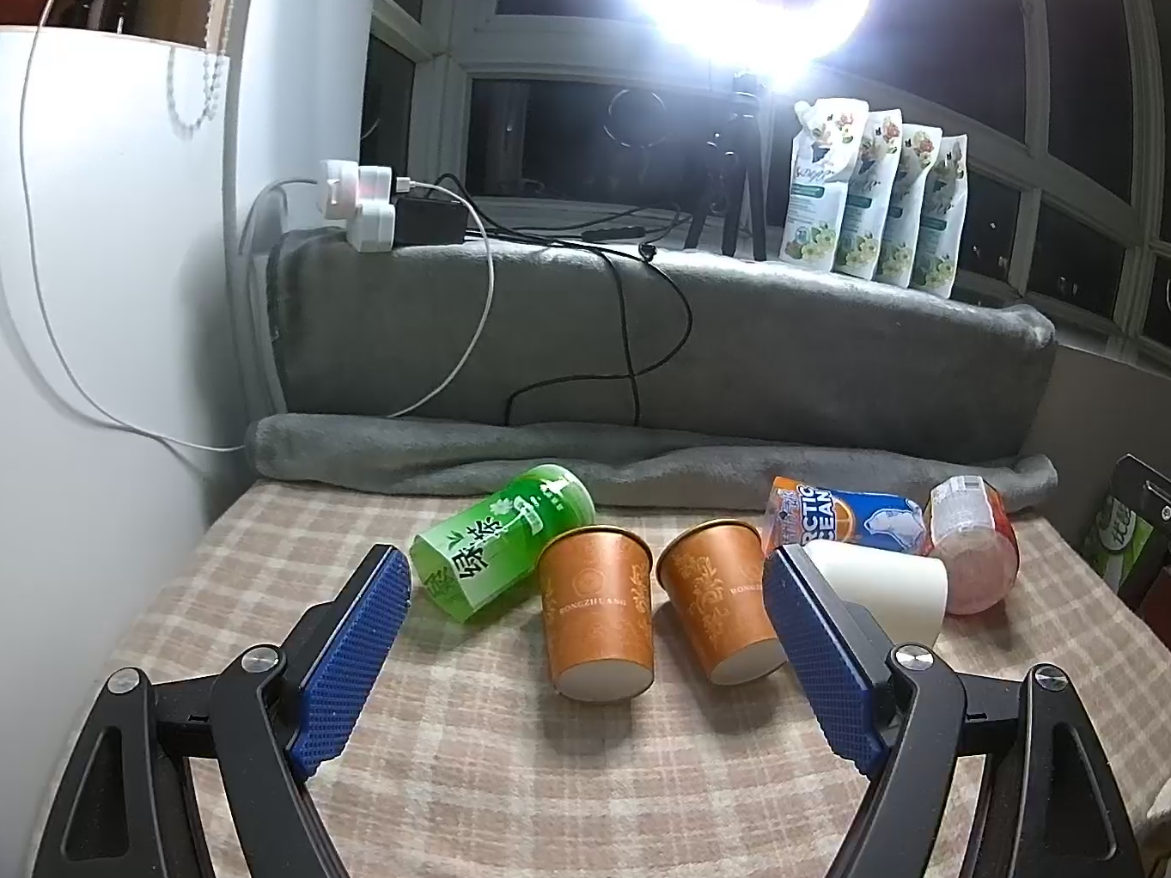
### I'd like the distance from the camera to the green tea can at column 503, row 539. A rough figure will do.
approx. 0.30 metres

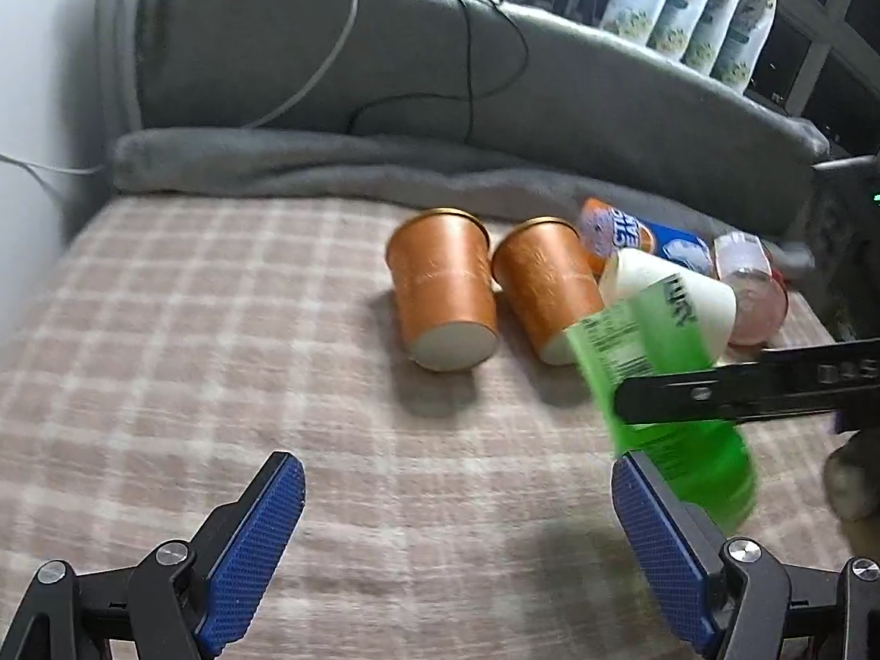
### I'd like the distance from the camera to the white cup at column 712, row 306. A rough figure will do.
approx. 0.30 metres

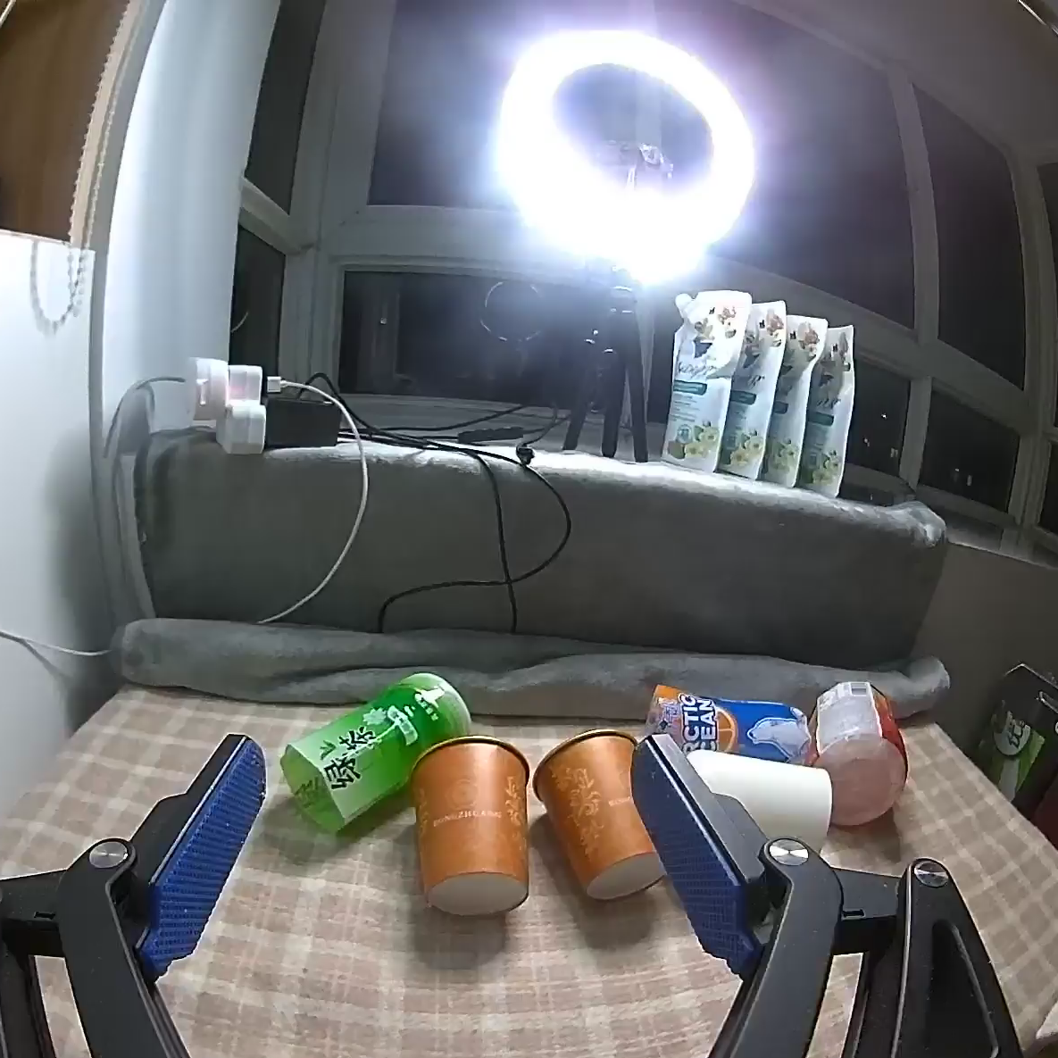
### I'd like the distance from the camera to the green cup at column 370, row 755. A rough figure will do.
approx. 0.30 metres

